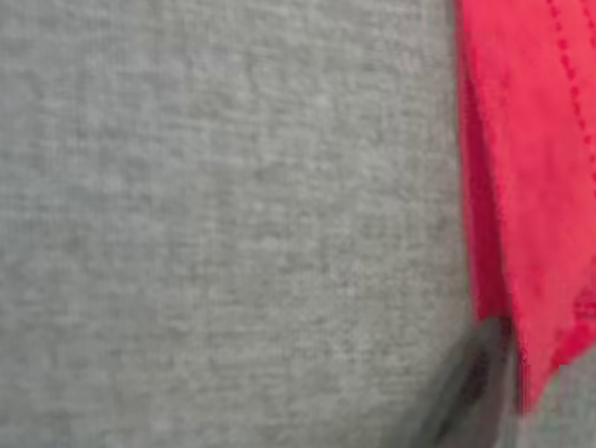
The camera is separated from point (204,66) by 4 in.
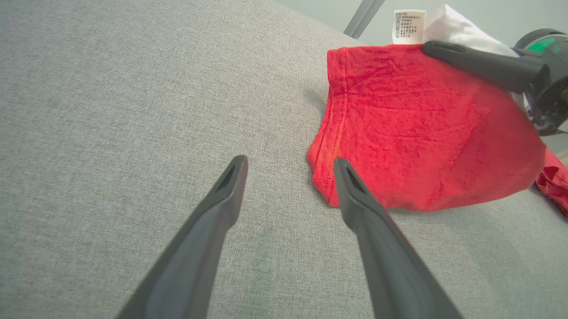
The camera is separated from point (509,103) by 6 in.
